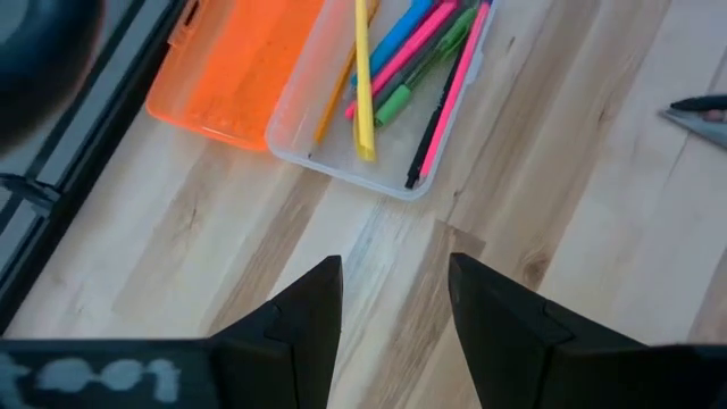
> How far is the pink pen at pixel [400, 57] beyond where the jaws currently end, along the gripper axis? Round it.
Approx. 23 centimetres.
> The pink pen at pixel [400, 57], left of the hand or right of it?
Right.
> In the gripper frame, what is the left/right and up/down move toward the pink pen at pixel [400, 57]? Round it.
Right by 2 centimetres; up by 7 centimetres.
